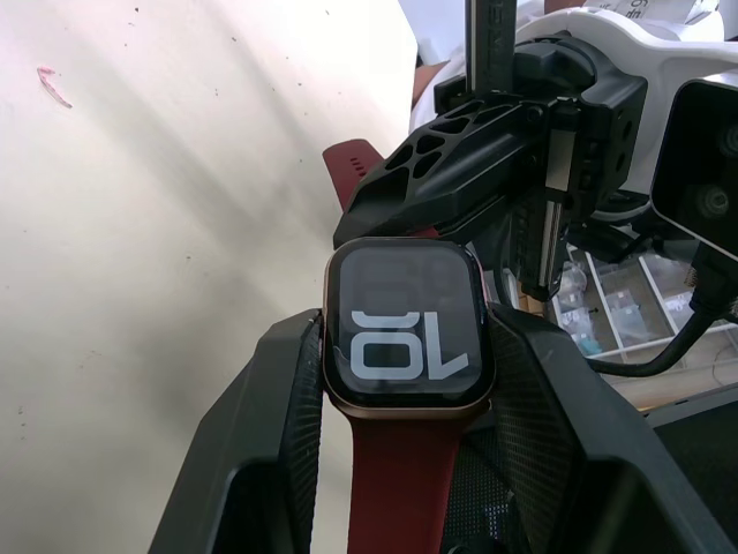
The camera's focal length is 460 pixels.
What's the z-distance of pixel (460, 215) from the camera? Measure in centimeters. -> The range from the camera to pixel (460, 215) is 11.7 centimetres.
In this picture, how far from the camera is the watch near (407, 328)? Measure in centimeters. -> The camera's distance to the watch near (407, 328) comes out to 9.0 centimetres.
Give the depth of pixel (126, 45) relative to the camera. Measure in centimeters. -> The depth of pixel (126, 45) is 16.8 centimetres.
